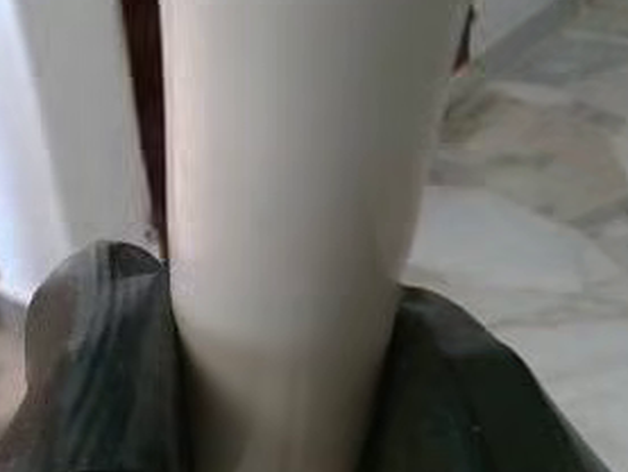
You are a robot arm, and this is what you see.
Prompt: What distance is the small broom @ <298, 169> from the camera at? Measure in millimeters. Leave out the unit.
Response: 68

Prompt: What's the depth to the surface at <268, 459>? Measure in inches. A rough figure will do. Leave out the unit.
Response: 3

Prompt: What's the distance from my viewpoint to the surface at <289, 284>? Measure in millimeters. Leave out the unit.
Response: 74

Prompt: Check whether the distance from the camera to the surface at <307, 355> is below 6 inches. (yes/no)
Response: yes

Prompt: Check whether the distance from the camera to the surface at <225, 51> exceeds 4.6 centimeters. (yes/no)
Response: yes

